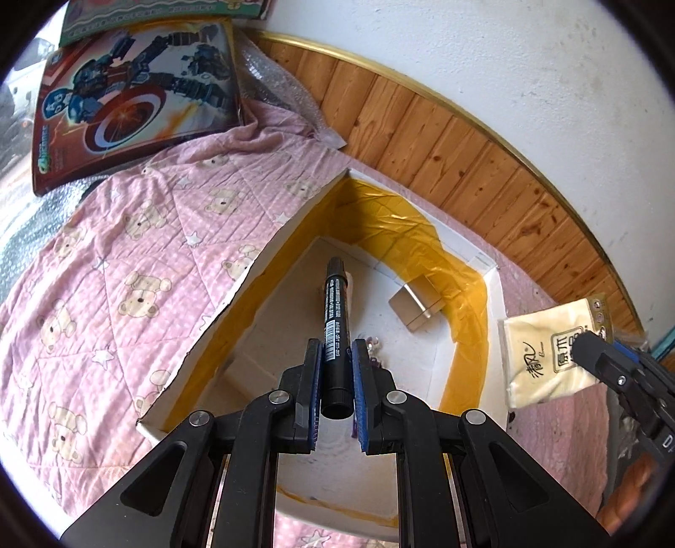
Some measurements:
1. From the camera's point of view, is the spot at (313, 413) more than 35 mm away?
Yes
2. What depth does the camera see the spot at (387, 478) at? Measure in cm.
Approx. 20.5 cm
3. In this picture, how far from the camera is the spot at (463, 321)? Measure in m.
Approx. 0.305 m
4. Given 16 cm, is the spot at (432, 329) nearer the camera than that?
No
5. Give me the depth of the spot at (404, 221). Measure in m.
Approx. 0.299 m
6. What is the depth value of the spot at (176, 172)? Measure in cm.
Approx. 33.6 cm
